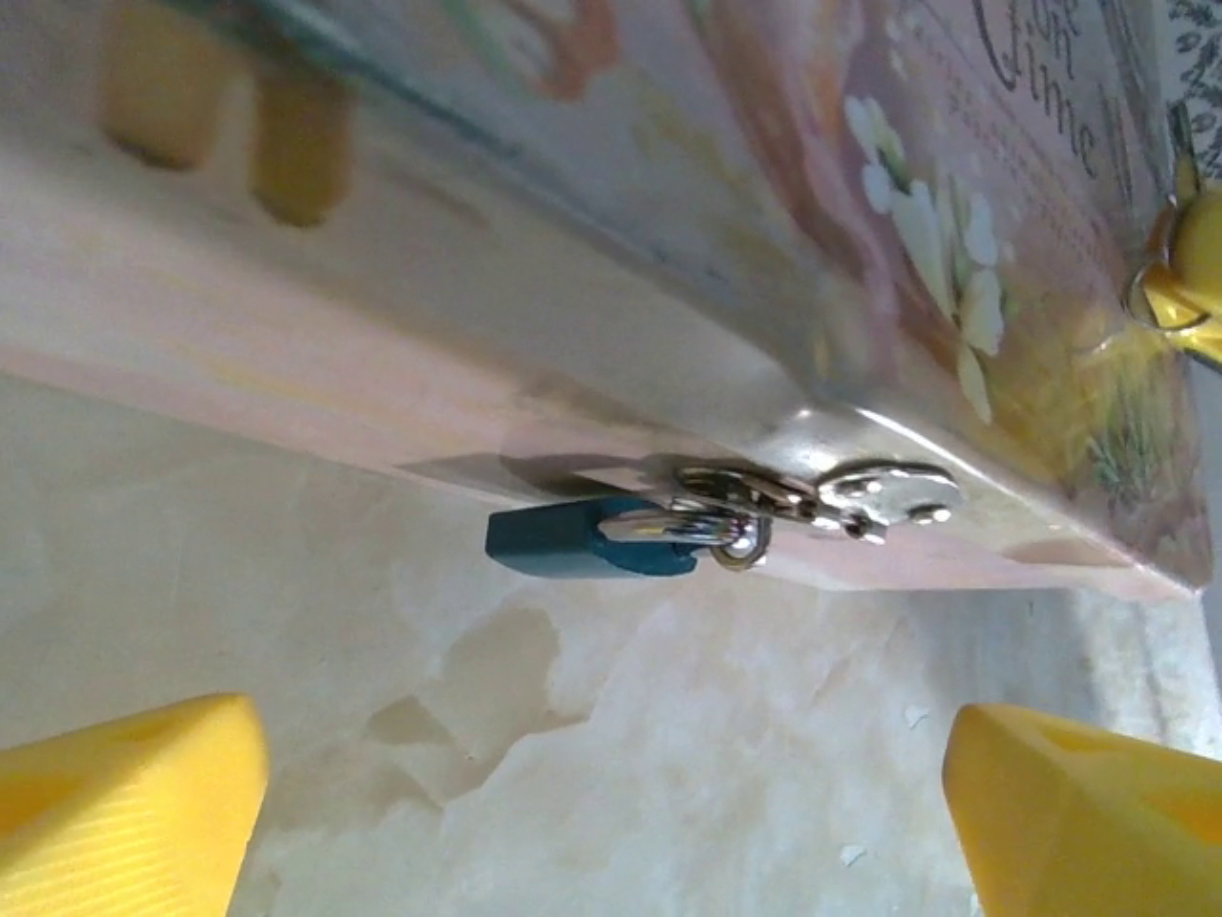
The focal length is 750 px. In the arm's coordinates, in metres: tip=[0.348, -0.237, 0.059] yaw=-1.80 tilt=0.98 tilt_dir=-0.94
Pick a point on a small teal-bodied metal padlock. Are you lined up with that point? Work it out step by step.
Small teal-bodied metal padlock: at (583, 539)
Spot straight below the gripper: (422, 712)
Error right in the image ≈ -0.001 m
Error up in the image ≈ 0.025 m
Image right, in the arm's axes = (cos(yaw), sin(yaw)) = (cos(-1.80), sin(-1.80)) = (-0.227, -0.974)
Image up, in the arm's axes = (-sin(yaw), cos(yaw)) = (0.974, -0.227)
Move = error right × image right + error up × image up = -0.001 × (-0.227, -0.974) + 0.025 × (0.974, -0.227) = (0.025, -0.005) m
New position = tip + move = (0.348, -0.237) + (0.025, -0.005) = (0.373, -0.242) m
Distance to move = √(0.025² + (-0.005)²) = 0.025 m
Lined up (within 0.02 m)? 0.025 ≥ 0.02, so no
